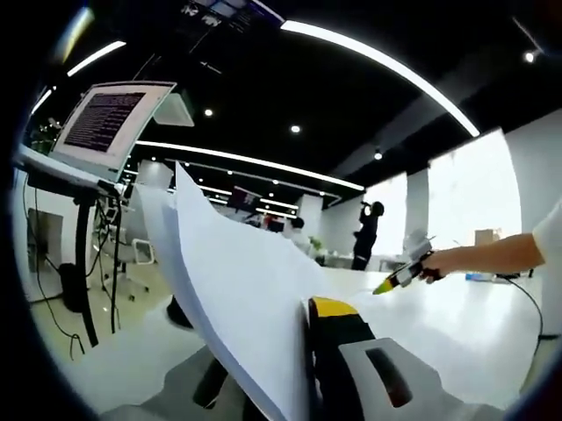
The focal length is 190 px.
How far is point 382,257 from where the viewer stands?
3.108 m

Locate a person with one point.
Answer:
(364, 235)

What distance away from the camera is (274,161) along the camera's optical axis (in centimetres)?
454.8

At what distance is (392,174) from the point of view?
390.3 cm

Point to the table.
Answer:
(457, 333)

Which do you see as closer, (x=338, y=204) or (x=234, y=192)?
(x=234, y=192)

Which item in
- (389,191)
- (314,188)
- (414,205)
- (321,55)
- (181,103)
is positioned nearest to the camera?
(321,55)

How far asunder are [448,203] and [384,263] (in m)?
1.578

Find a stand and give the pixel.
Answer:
(83, 241)

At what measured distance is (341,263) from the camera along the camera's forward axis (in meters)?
3.542

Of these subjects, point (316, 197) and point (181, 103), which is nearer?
point (181, 103)

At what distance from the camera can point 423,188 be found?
2867mm

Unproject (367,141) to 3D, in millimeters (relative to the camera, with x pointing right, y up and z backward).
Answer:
(1302, 1309, -3133)

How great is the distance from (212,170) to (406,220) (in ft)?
17.262

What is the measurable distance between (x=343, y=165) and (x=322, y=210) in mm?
1745

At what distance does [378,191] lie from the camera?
14.266 ft

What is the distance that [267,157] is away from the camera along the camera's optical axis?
14.433 ft

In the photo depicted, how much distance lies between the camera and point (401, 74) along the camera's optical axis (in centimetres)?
123.5

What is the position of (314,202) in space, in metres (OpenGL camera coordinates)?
(0.491, 0.270, -5.442)

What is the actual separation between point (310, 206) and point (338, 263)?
2.209 m
